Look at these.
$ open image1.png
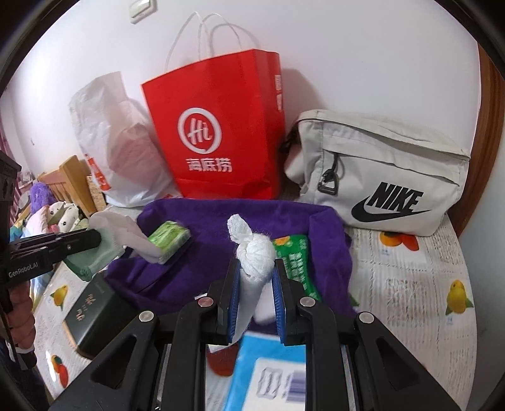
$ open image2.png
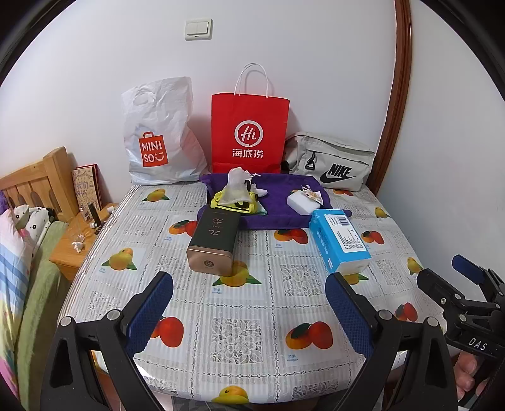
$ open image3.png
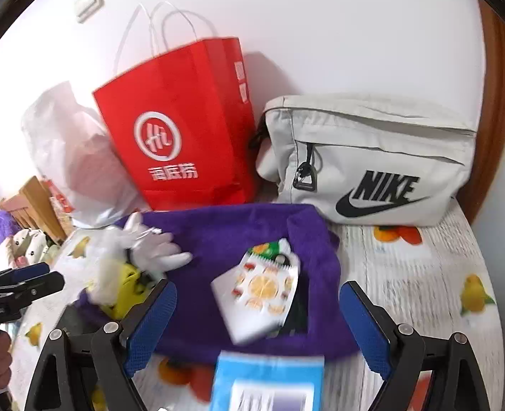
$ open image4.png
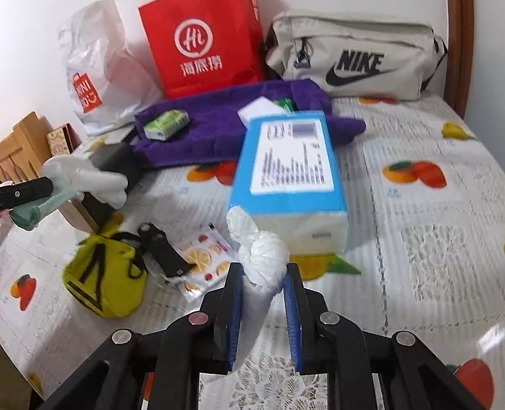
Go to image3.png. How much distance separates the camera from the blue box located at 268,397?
about 11.8cm
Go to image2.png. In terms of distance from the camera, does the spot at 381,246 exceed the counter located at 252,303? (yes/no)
yes
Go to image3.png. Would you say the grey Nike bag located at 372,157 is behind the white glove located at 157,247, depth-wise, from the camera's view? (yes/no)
no
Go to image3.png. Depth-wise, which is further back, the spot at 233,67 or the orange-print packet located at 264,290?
the spot at 233,67
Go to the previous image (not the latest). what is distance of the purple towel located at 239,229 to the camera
about 32.5cm
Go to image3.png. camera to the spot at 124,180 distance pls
about 39.7cm
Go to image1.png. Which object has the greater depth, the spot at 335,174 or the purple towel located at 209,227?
the purple towel located at 209,227
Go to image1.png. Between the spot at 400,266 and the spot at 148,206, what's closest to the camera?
the spot at 400,266
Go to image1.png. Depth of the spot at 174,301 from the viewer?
about 24.1cm
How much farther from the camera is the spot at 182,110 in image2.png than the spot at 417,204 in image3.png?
18.8cm
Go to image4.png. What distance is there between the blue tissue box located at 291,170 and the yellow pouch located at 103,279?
about 18.9cm
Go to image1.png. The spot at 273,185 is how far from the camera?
about 33.5cm
